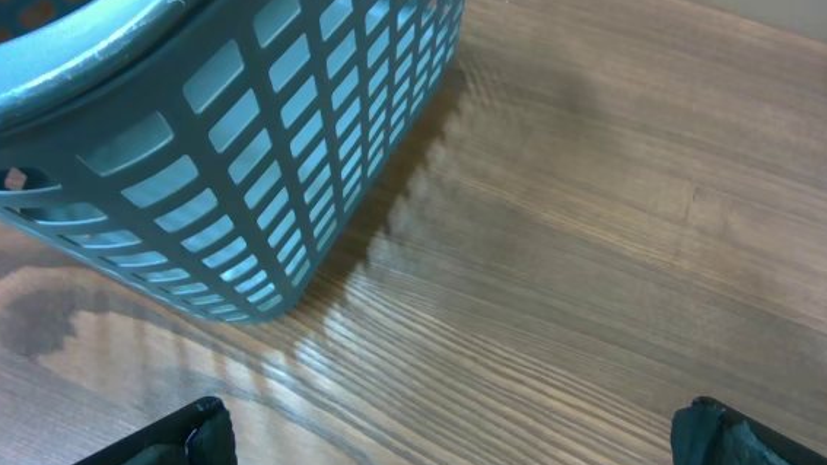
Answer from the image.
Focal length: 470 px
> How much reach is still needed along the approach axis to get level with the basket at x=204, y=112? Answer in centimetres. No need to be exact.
about 10 cm
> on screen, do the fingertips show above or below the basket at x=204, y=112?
below
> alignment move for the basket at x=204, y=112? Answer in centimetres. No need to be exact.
left: 9 cm; up: 4 cm
